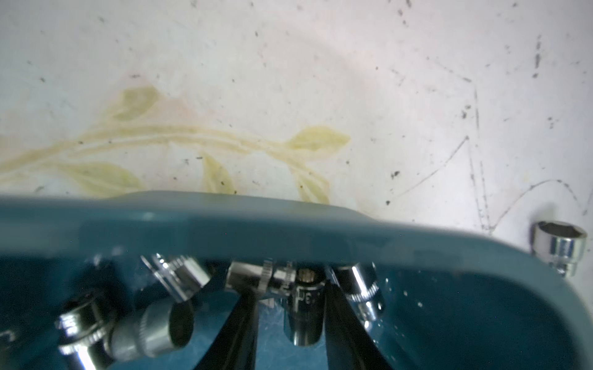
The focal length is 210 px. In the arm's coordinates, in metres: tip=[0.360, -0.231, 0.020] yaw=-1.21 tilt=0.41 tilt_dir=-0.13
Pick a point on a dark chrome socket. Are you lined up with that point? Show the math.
Dark chrome socket: pixel (305, 314)
Where the gripper would land: (292, 297)
Offset right in the picture ≈ 0.001 m
Offset up in the picture ≈ 0.004 m
Picture right, in the arm's axes = (cos(yaw), sin(yaw)) = (cos(-1.21), sin(-1.21)) = (0.353, -0.936)
Picture up, in the arm's axes = (-sin(yaw), cos(yaw)) = (0.936, 0.353)
Move = offset right × picture right + offset up × picture up = 0.001 × (0.353, -0.936) + 0.004 × (0.936, 0.353) = (0.004, 0.000) m
Target = tip + move = (0.360, -0.231) + (0.004, 0.000) = (0.364, -0.231) m
Distance to move = √(0.004² + 0.000²) = 0.004 m
Lined up (within 0.02 m)? 0.004 < 0.02, so yes
